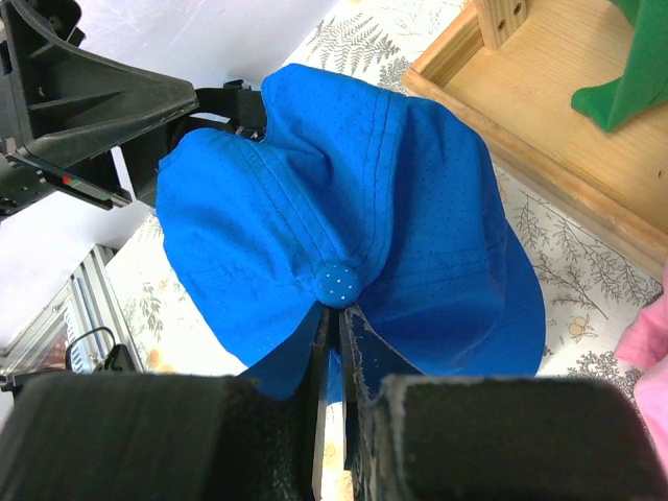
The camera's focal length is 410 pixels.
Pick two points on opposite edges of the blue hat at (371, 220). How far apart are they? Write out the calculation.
Actual span ~ 15.7 cm
Edges: (157, 209), (508, 227)
Span in the image = sqrt((508 - 157)**2 + (227 - 209)**2) = 351 px
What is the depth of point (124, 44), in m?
0.53
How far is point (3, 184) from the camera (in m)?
0.24
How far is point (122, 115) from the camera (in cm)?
20.6
